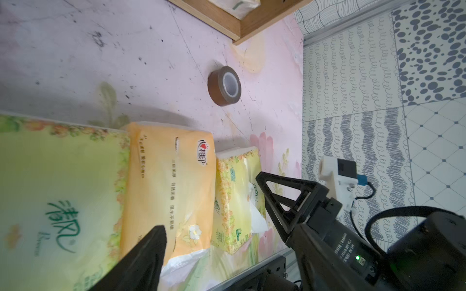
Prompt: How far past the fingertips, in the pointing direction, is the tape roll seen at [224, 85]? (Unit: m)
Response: approximately 0.203 metres

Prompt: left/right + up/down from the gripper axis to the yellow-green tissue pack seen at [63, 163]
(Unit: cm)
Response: left 10.4 centimetres, up 3.1 centimetres

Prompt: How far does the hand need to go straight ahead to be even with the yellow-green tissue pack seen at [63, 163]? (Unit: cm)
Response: approximately 2.3 centimetres

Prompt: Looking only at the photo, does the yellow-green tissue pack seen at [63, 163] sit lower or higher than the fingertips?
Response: higher

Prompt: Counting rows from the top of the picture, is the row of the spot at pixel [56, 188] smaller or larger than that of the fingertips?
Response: smaller

